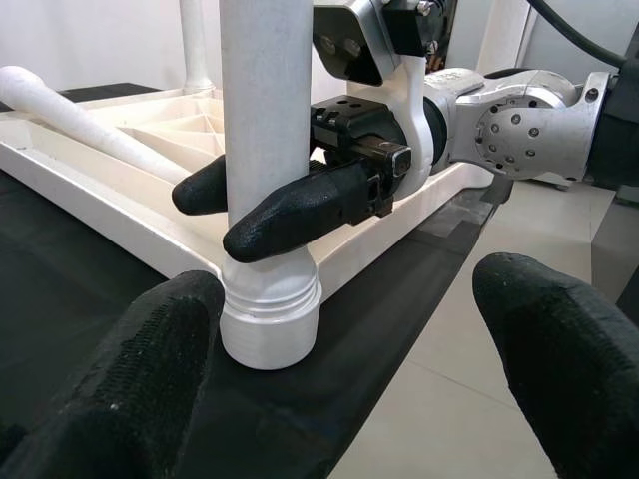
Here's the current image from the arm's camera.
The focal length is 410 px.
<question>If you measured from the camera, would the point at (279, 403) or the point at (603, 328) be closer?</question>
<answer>The point at (603, 328)</answer>
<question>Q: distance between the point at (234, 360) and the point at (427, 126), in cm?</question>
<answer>Roughly 16.5 centimeters</answer>
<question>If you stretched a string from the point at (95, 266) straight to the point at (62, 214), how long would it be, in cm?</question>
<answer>Roughly 9.3 centimeters</answer>
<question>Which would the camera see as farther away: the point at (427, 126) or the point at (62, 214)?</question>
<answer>The point at (62, 214)</answer>
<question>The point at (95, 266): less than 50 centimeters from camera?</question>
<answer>Yes</answer>
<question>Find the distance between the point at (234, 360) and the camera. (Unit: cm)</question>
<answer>Roughly 23.1 centimeters</answer>
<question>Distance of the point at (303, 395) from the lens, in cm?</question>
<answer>Roughly 21.2 centimeters</answer>
